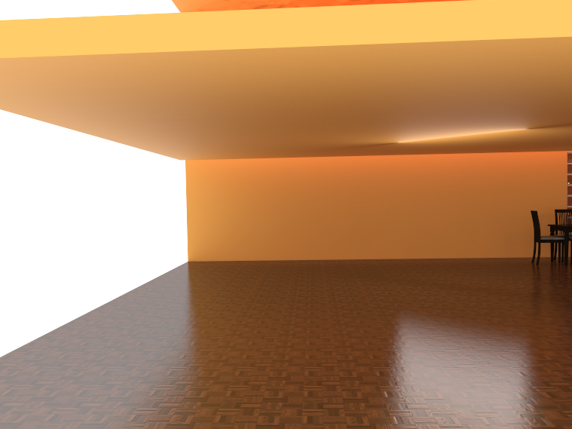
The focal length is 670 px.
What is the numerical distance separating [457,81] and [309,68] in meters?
1.00

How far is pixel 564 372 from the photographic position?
3971 millimetres

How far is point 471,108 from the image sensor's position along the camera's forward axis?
5.19 meters

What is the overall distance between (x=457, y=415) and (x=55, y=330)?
3.52m

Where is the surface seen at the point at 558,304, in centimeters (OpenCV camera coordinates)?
(257, 86, 640)

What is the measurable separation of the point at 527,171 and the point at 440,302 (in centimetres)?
542

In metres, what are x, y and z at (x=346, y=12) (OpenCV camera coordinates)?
(0.26, -0.87, 2.93)

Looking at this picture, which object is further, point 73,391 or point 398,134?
point 398,134

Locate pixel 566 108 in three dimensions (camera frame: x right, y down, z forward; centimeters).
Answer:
(218, -82, 533)

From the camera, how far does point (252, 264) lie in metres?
10.8

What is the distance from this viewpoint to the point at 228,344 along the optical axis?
15.8 feet

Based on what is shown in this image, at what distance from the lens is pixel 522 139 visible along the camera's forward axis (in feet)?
27.0

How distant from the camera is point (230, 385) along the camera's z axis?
3758 millimetres

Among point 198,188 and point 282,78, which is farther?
point 198,188

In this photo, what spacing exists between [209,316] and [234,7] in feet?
21.7

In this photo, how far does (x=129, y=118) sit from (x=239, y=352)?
2086 millimetres

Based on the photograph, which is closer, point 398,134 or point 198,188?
point 398,134

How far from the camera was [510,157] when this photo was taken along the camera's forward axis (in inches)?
441

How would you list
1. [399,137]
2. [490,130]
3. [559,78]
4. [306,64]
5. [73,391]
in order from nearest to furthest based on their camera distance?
[306,64] → [73,391] → [559,78] → [490,130] → [399,137]

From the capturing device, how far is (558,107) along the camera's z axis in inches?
207

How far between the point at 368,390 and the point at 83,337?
2539mm

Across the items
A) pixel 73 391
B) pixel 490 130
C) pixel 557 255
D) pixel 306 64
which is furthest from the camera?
pixel 557 255

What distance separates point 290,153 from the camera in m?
9.90
